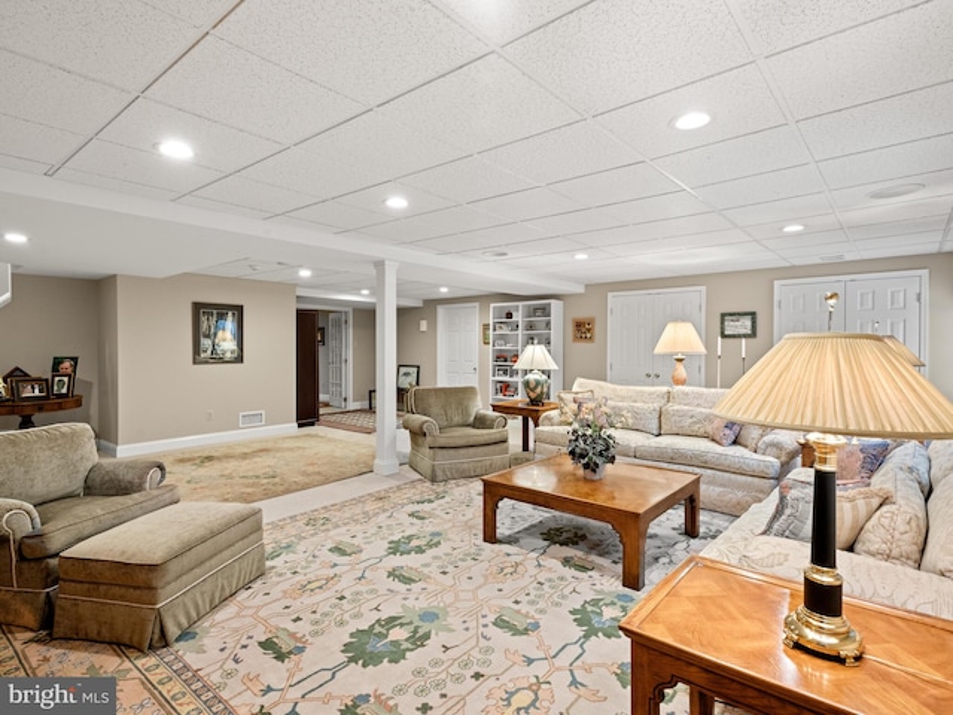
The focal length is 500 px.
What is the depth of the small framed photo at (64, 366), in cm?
616.8
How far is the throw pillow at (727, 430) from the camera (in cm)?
443.6
